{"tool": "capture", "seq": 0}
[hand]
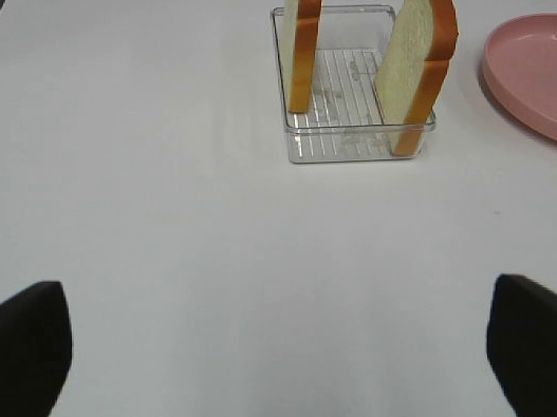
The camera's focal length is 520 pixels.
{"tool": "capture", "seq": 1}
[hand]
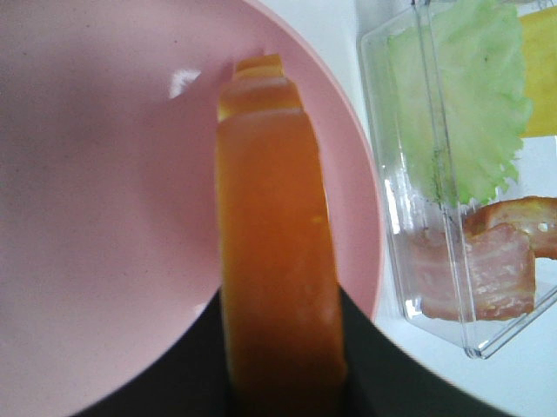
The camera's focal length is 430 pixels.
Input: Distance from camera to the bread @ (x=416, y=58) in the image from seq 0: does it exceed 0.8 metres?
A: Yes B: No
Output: B
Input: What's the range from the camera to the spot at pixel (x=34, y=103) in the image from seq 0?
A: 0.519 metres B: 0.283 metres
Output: A
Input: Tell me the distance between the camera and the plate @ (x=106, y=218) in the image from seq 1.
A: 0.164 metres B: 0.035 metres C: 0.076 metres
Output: A
